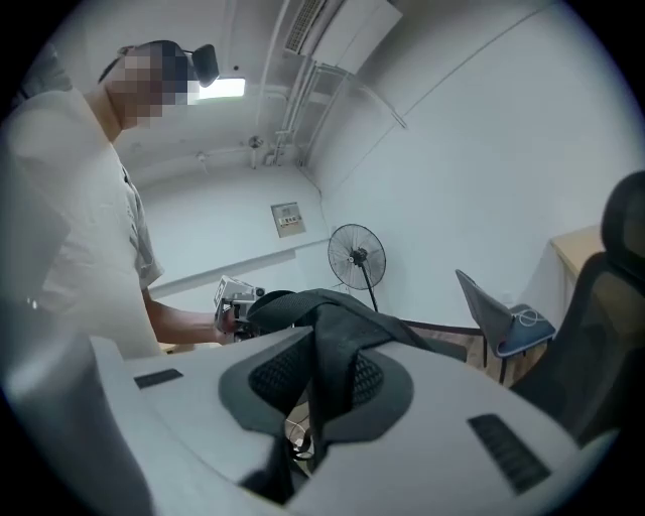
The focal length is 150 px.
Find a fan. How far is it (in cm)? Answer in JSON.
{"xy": [355, 251], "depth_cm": 173.2}
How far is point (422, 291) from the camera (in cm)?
146.3
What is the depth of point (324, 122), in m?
1.917
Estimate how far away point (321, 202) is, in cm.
268.1
